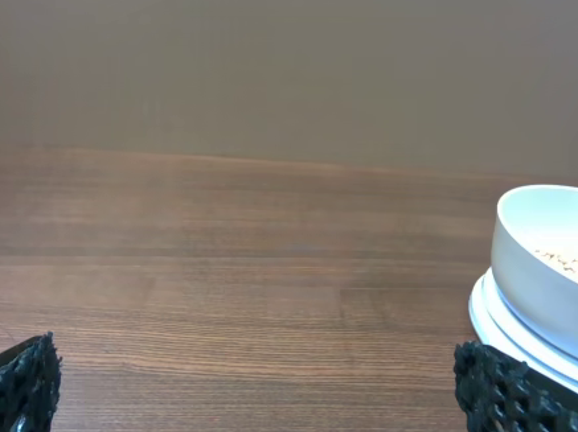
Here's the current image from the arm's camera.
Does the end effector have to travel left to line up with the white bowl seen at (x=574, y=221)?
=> no
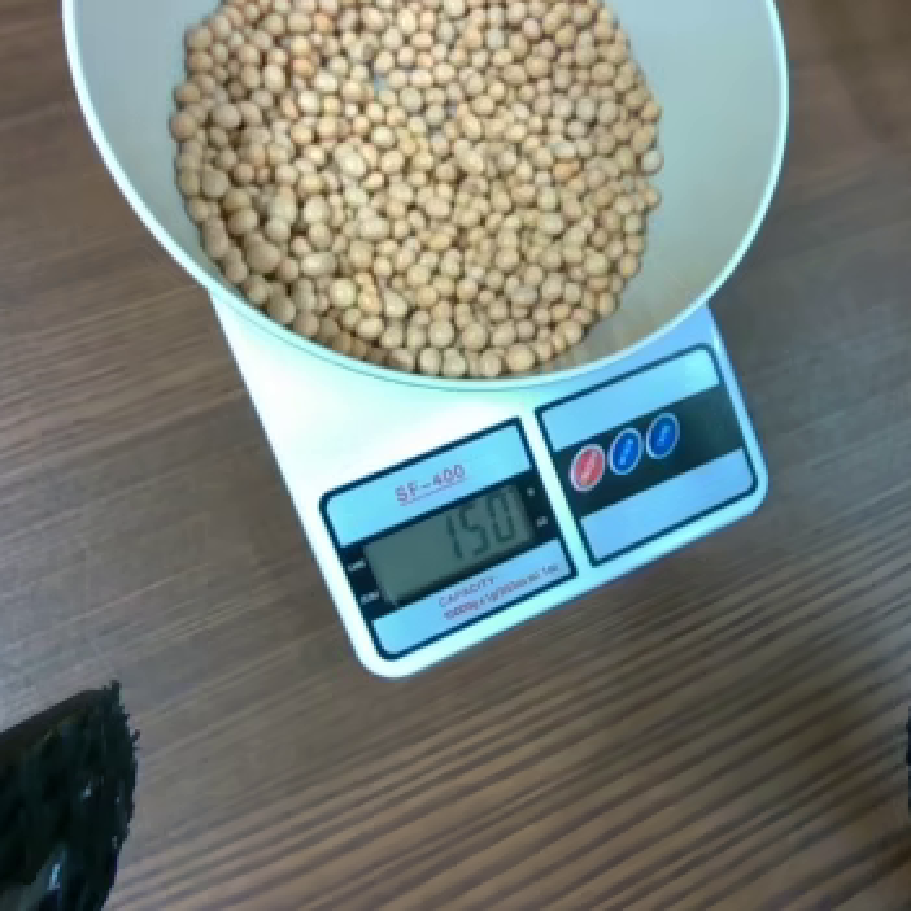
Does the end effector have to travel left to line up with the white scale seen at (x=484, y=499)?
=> yes
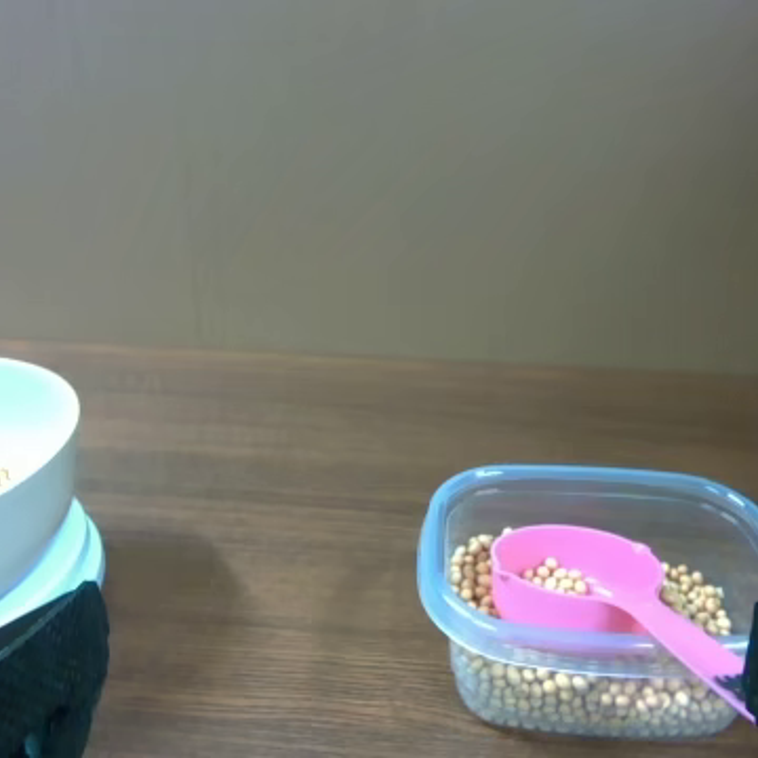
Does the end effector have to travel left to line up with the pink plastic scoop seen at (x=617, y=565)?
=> no
